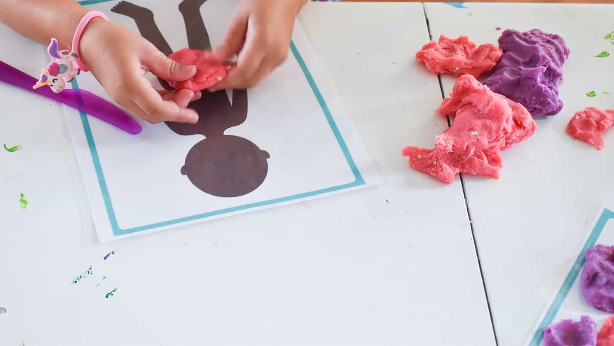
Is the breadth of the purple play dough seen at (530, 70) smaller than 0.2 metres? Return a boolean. true
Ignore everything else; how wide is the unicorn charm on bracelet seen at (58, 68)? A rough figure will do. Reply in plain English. Measured across, the unicorn charm on bracelet seen at (58, 68) comes to 0.04 metres.
